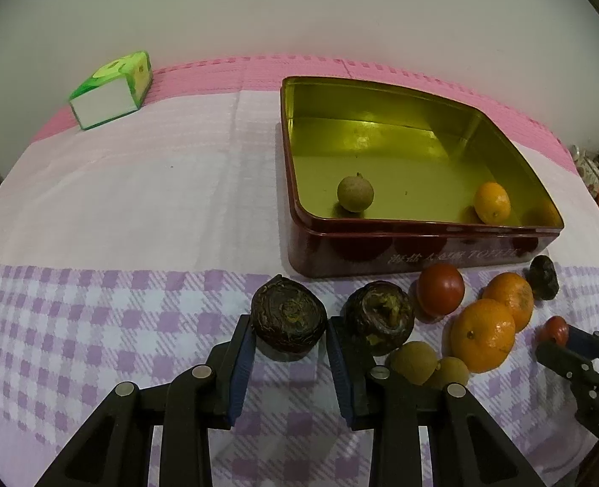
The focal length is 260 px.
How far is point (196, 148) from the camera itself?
0.215 m

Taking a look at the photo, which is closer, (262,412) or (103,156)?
(262,412)

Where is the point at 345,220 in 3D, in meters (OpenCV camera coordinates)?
(0.021, -0.010, 0.115)

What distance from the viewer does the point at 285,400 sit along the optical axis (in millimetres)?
113

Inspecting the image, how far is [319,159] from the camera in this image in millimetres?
212

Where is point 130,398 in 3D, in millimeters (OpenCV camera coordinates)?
(-51, 47, 56)

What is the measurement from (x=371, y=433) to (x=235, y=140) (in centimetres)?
24.6

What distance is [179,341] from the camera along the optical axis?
0.409 ft

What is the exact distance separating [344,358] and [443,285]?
78 millimetres

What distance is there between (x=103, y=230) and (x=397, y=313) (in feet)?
0.689

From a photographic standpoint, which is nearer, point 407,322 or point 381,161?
point 407,322

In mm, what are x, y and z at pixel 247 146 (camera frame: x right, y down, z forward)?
(-45, -87, 218)

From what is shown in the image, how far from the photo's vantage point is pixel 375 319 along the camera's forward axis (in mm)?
119

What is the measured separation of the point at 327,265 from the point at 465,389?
0.314ft

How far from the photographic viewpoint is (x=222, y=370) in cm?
7.8

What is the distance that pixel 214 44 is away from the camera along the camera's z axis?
0.338m

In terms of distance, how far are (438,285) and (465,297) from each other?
0.150 feet

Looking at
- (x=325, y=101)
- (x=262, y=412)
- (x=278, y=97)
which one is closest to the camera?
(x=262, y=412)

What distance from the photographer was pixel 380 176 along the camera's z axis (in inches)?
8.12

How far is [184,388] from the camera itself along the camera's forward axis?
6.5cm

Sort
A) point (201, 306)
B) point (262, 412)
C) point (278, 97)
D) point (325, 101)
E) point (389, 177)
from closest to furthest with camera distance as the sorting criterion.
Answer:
point (262, 412) < point (201, 306) < point (389, 177) < point (325, 101) < point (278, 97)

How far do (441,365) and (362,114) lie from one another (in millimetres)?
241
